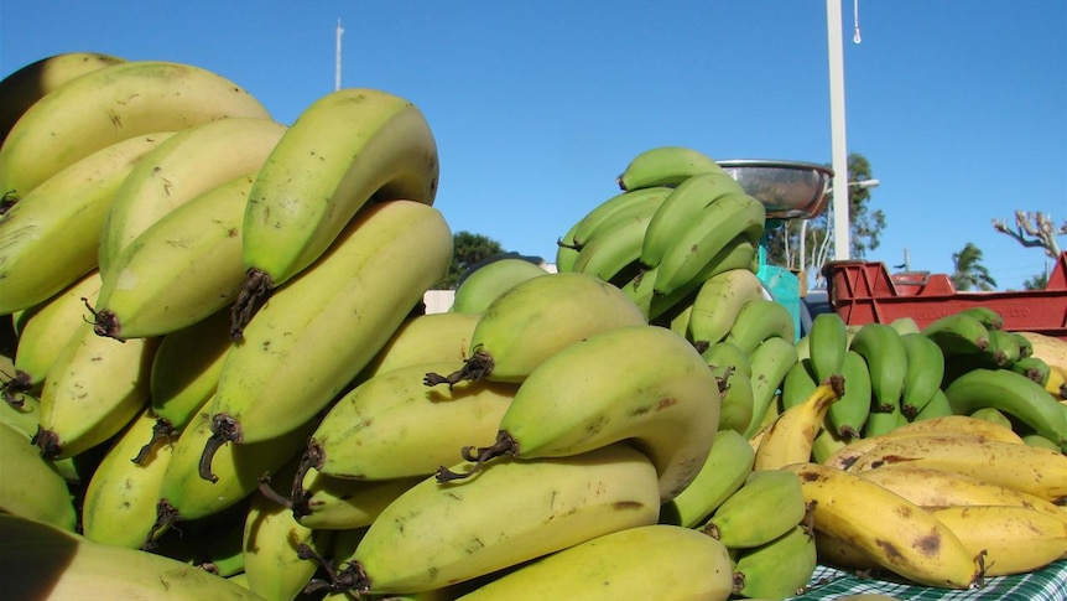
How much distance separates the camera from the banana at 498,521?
532 millimetres
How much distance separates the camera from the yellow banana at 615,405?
544 millimetres
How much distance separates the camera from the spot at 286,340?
563 millimetres
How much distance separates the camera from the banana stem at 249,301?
571 millimetres
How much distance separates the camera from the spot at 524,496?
539 millimetres
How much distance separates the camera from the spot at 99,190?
684 millimetres
